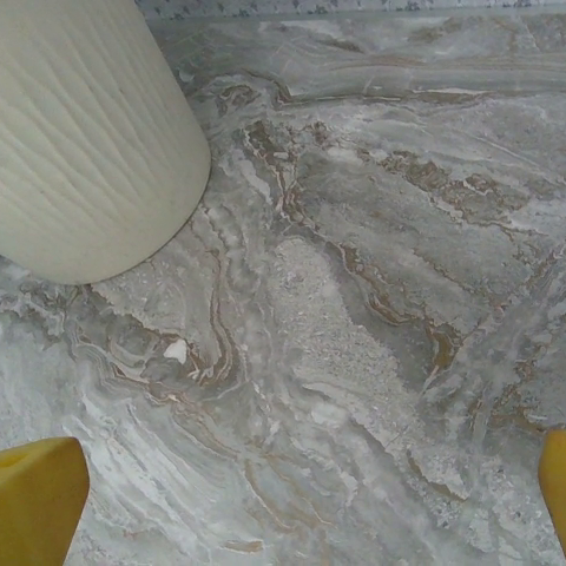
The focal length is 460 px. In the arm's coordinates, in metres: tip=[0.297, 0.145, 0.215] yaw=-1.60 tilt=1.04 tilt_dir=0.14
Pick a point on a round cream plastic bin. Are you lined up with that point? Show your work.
Round cream plastic bin: pixel (70, 158)
Going straight down, the gripper lands at: (414, 535)
Error right in the picture ≈ -0.192 m
Error up in the picture ≈ 0.226 m
Picture right, in the arm's axes = (cos(yaw), sin(yaw)) = (cos(-1.60), sin(-1.60)) = (-0.029, -1.000)
Picture up, in the arm's axes = (-sin(yaw), cos(yaw)) = (1.000, -0.029)
Move = error right × picture right + error up × picture up = -0.192 × (-0.029, -1.000) + 0.226 × (1.000, -0.029) = (0.232, 0.185) m
New position = tip + move = (0.297, 0.145) + (0.232, 0.185) = (0.529, 0.330) m
Length of the move = √(0.232² + 0.185²) = 0.297 m
Lined up (within 0.02 m)? 0.297 ≥ 0.02, so no
